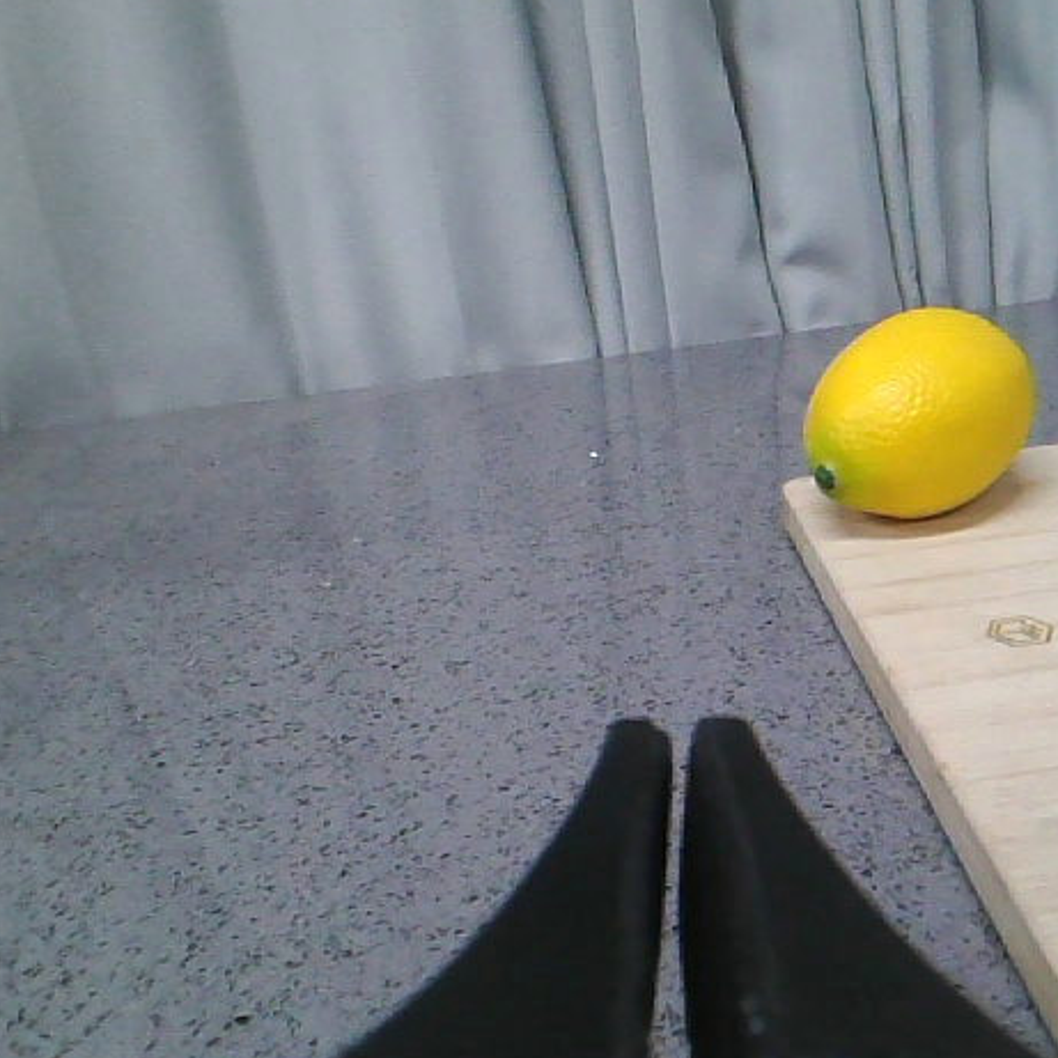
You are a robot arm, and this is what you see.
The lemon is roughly 2.9 in across.
